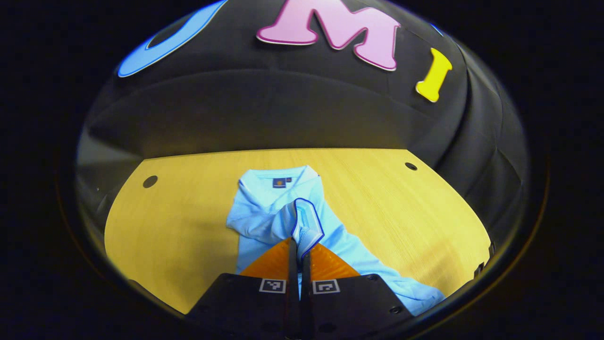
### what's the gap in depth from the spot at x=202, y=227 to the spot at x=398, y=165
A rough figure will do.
23 cm

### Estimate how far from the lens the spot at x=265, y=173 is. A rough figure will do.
34 cm

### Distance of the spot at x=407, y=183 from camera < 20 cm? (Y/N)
N

